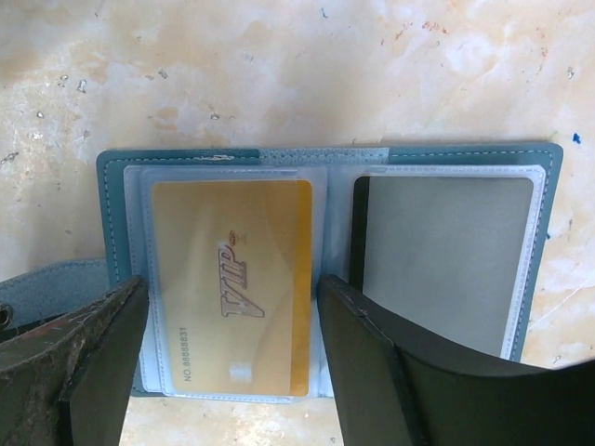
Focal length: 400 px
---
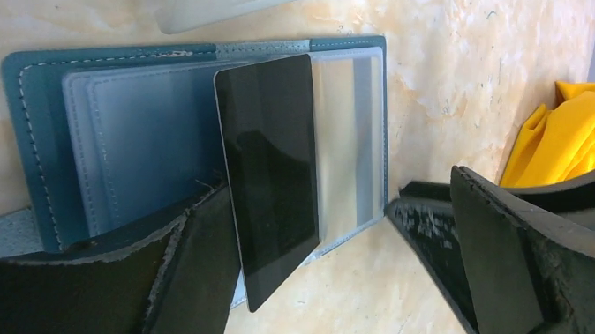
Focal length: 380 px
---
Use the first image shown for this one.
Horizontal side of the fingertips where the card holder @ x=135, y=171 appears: left
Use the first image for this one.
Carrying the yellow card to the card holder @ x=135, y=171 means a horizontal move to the left in the frame.
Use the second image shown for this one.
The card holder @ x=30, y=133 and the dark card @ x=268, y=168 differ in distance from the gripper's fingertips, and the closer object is the dark card.
